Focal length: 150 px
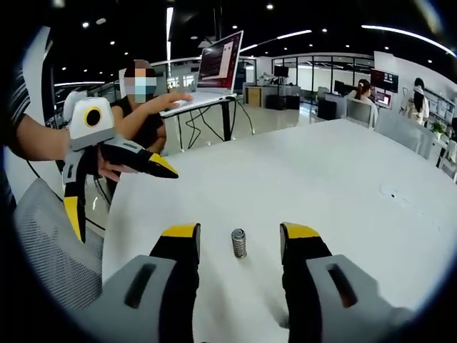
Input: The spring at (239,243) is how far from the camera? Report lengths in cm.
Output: 16.0 cm
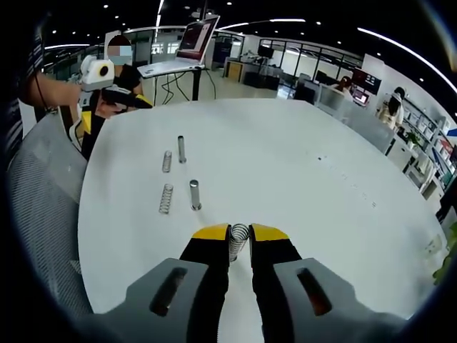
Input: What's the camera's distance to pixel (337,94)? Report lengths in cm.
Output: 155.1 cm
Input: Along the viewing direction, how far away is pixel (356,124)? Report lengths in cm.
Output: 76.8 cm
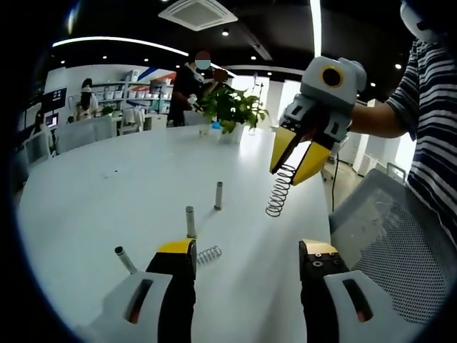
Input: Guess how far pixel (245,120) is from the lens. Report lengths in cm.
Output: 74.8 cm
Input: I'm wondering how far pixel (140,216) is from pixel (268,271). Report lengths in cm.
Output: 23.9 cm
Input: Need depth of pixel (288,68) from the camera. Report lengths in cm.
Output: 323.1 cm
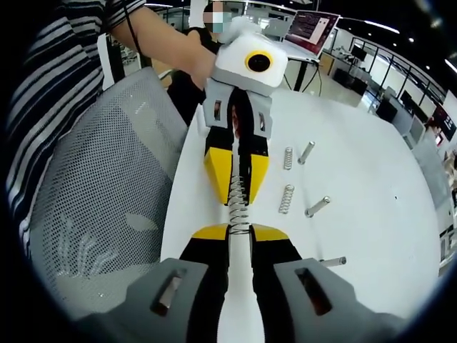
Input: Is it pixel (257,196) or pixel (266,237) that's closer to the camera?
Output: pixel (266,237)
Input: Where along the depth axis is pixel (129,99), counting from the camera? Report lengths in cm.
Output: 18.8 cm
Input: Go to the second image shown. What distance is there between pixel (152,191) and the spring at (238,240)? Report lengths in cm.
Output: 19.8 cm
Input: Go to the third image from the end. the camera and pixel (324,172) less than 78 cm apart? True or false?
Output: true
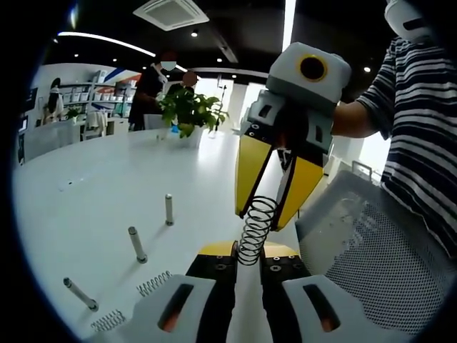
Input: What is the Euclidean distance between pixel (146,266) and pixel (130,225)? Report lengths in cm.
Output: 9.2 cm
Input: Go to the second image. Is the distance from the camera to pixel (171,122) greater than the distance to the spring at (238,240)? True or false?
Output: true
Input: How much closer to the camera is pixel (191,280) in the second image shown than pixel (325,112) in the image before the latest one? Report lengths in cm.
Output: 45.8 cm
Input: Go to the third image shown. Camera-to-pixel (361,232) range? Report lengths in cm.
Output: 21.5 cm
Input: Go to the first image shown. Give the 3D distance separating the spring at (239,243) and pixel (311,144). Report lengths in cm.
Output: 51.8 cm
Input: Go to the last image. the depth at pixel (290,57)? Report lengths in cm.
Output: 10.5 cm
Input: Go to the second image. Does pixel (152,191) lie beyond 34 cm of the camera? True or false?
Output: false
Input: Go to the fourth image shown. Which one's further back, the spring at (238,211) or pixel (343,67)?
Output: pixel (343,67)
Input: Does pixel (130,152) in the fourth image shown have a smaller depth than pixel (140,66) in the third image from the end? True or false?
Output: true
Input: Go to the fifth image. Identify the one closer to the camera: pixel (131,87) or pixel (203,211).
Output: pixel (203,211)
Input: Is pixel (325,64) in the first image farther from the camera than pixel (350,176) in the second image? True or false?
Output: true
